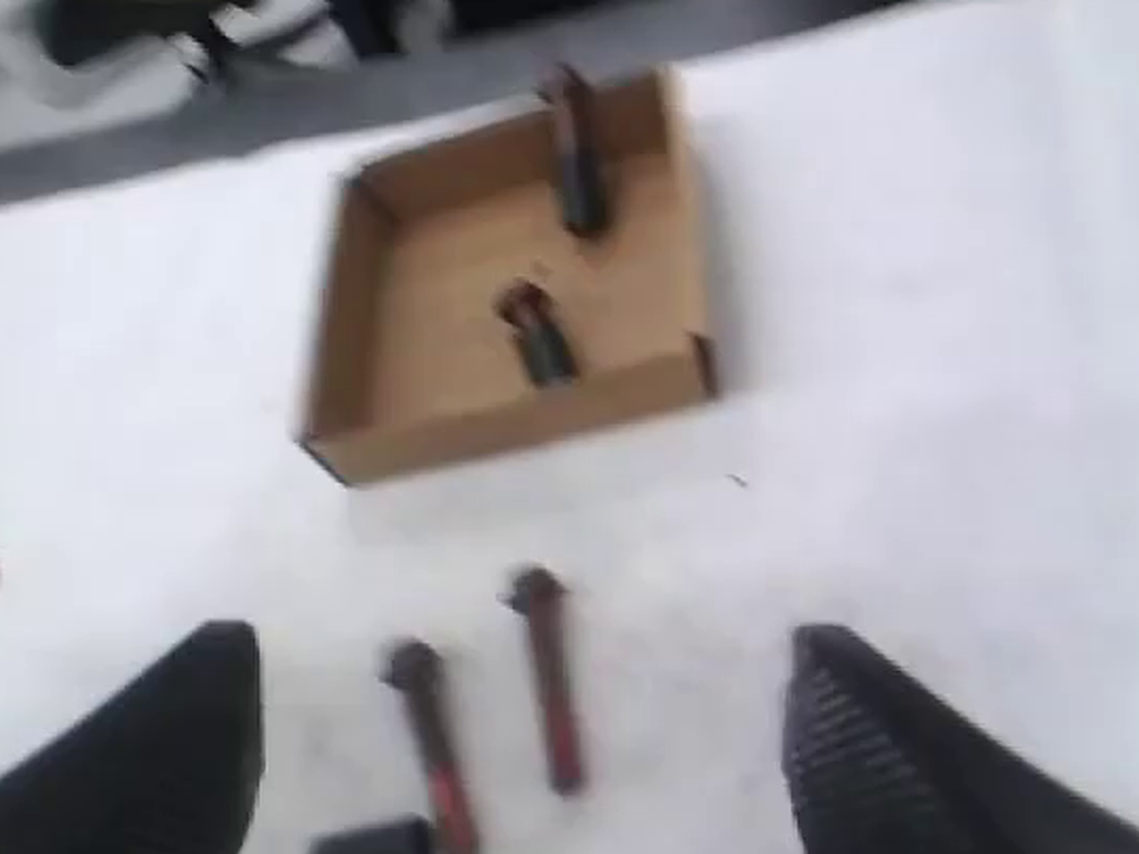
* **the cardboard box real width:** 16 cm
